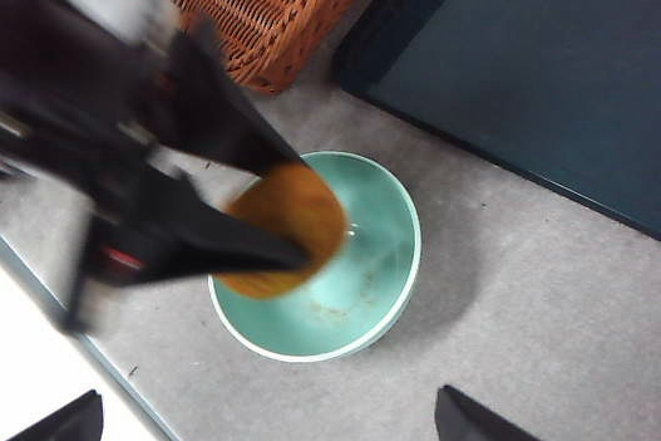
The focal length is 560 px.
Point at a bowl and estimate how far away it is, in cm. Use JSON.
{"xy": [350, 303], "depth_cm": 33.9}
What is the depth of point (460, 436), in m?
0.107
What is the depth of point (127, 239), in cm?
19.1
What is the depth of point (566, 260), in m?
0.302
